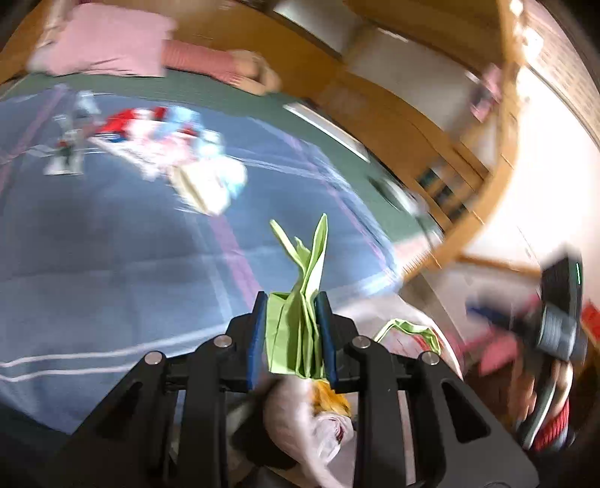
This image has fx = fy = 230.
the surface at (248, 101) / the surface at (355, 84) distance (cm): 106.8
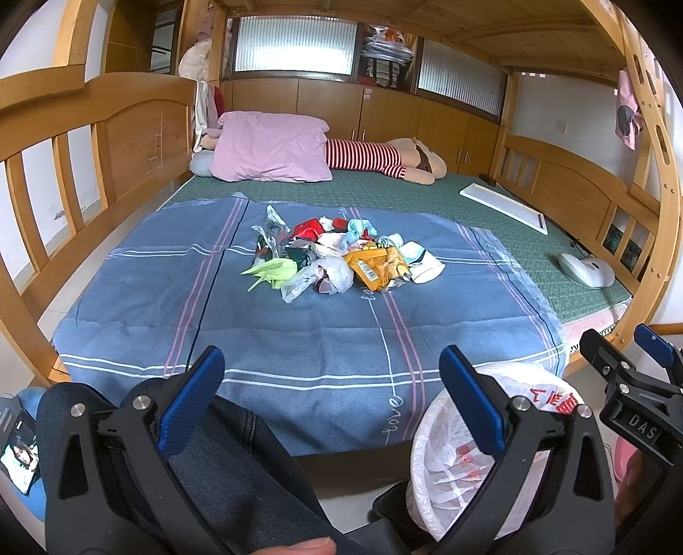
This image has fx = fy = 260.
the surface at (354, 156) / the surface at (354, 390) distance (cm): 110.5
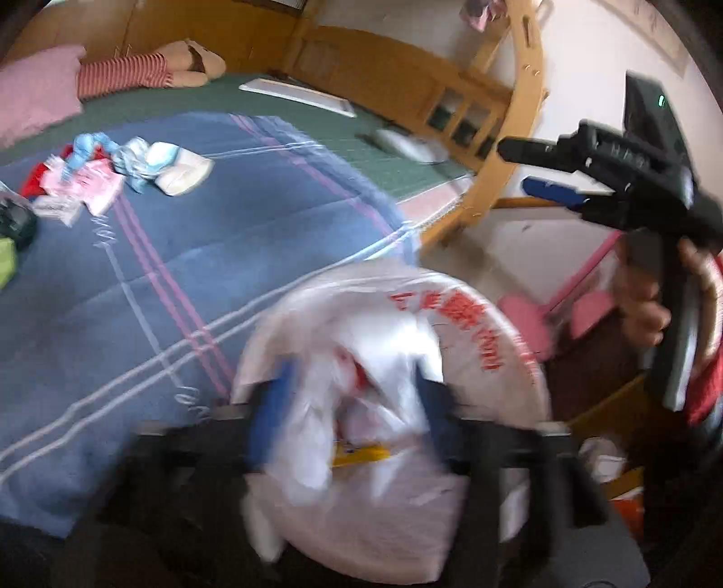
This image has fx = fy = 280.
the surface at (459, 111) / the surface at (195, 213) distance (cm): 122.6
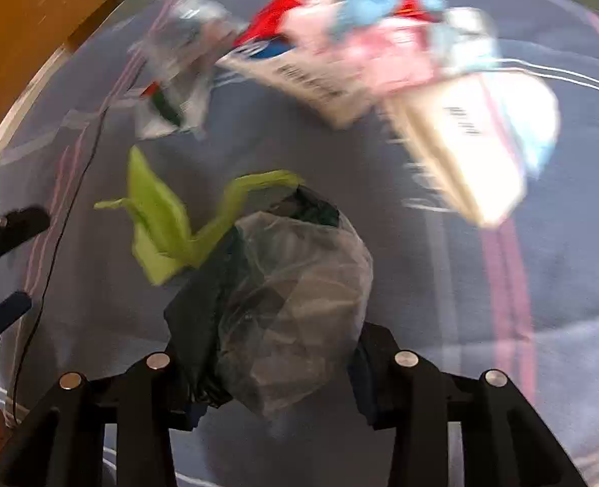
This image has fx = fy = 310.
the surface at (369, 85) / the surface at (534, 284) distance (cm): 15.5
